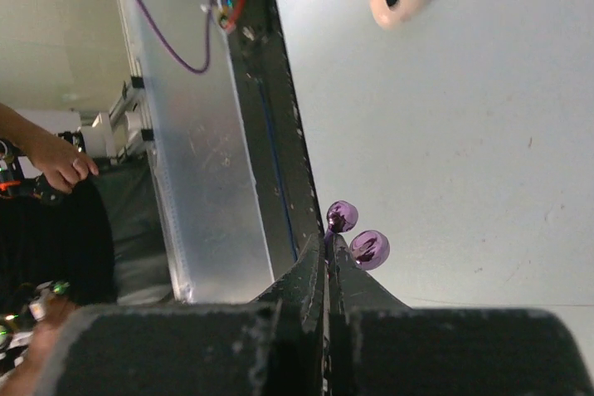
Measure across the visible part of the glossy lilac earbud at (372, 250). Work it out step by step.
Actual span ≈ 1.5 cm
Opposite edges: (360, 233), (381, 264)
Apparent span = √((381 − 360)² + (264 − 233)²) = 37 px
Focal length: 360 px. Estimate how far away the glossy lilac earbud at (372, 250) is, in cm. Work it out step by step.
Distance = focal length × actual span ÷ apparent span = 360 × 1.5 ÷ 37 = 14.6 cm
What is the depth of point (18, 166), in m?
0.67
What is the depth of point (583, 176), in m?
0.23
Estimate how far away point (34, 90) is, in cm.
186.3
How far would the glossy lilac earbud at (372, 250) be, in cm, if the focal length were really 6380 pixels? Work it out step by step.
Distance = focal length × actual span ÷ apparent span = 6380 × 1.5 ÷ 37 = 258.6 cm
